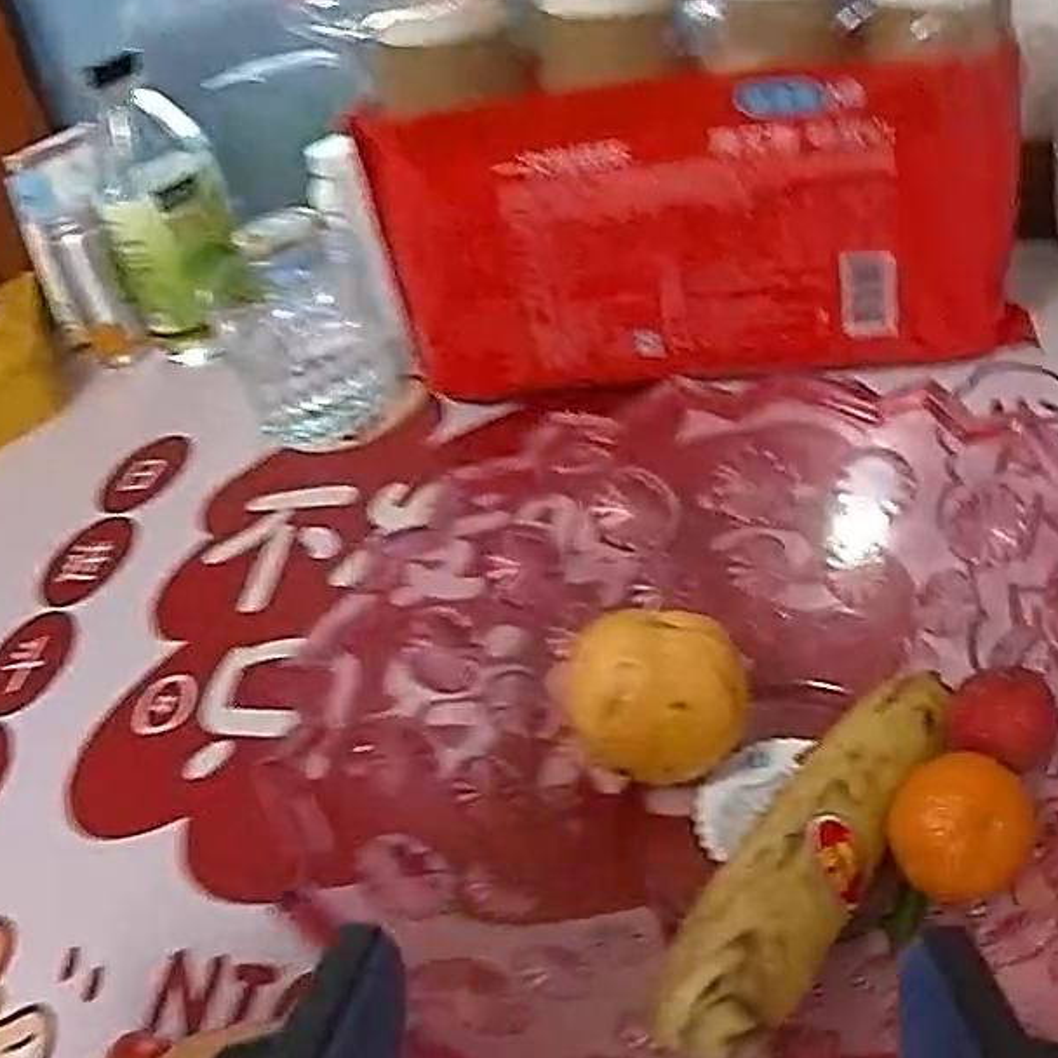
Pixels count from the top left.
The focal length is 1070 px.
Operator: Ignore everything else; how wide is the orange at pixel x=959, y=818?
Robot: About 4.0cm, judging by the image.
Operator: What's the grasp width for the yellow pear-like fruit at pixel x=649, y=684?
Robot: 5.5cm, roughly.
Operator: Of the banana at pixel x=747, y=950 and the yellow pear-like fruit at pixel x=649, y=684, which one is farther from the camera?
Robot: It would be the yellow pear-like fruit.
Operator: How wide must the gripper open to fit around the banana at pixel x=747, y=950?
Robot: Roughly 3.4cm.
Operator: Need depth of the orange at pixel x=959, y=818 from the camera.
Robot: That's 27.0cm.
